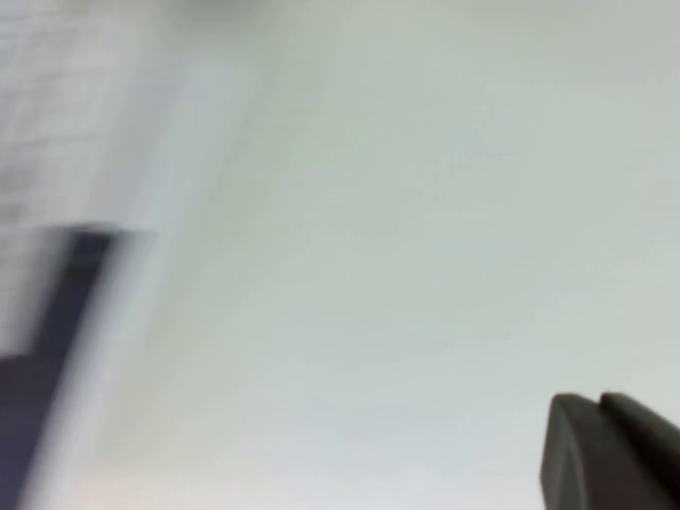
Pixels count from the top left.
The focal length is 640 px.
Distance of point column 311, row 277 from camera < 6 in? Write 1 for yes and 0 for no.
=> 0
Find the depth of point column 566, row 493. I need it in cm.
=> That's 10.4 cm.
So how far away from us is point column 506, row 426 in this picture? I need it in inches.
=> Around 12.8 in.
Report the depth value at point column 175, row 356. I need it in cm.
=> Looks like 25.6 cm.
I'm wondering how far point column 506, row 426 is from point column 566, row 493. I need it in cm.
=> Roughly 22.9 cm in a straight line.
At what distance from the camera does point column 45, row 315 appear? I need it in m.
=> 0.169 m.
